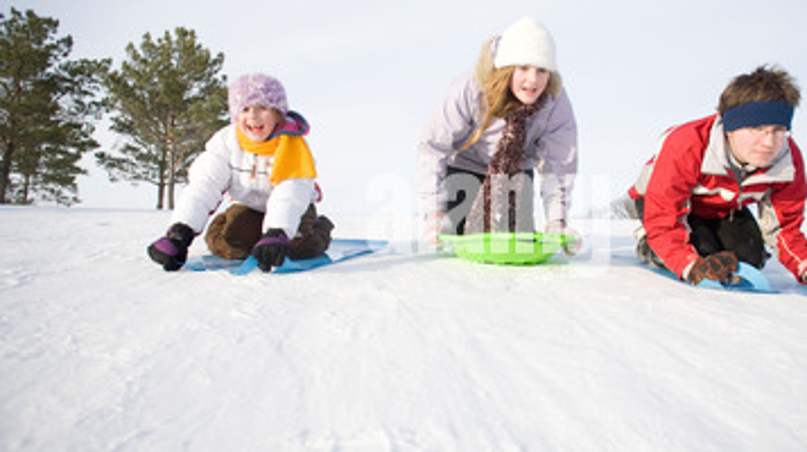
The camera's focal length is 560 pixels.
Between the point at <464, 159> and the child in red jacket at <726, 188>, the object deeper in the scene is the point at <464, 159>.
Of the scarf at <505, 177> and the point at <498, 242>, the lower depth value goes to the point at <498, 242>.
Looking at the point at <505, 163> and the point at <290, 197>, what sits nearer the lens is the point at <290, 197>.
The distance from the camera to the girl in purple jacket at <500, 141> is 2.3 meters.
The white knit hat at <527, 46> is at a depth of 2.0 meters.
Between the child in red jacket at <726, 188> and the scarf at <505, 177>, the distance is 0.8 meters.
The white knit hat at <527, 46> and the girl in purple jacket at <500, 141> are 0.4 meters apart.
